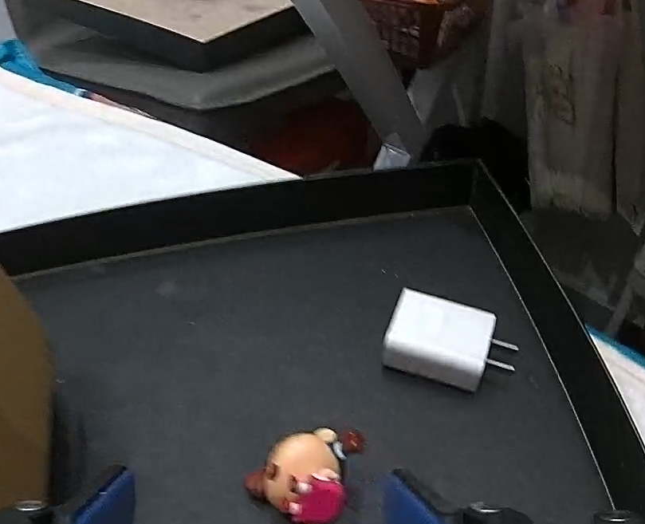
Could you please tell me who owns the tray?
I'm sorry, but the photo doesn't show who owns the tray.

How far apart are the white charger at pixel (441,338) and the black tray at pixel (241,319) in real space, point to point, in millimetres? Use a full sentence.
The segment joining the white charger at pixel (441,338) and the black tray at pixel (241,319) has a length of 100 millimeters.

How far is it from the small doll at pixel (305,483) over to the spot at pixel (501,247), in millimetres? Use a full sentence.
As the crow flies, the small doll at pixel (305,483) to the spot at pixel (501,247) is 188 millimeters.

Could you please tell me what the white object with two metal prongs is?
A plug-in charger.

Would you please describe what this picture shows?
A dark, raised-edge tray holds a white charger and a small doll-like figure, with blue-and-black gripper parts at the bottom edge and a cluttered area behind.

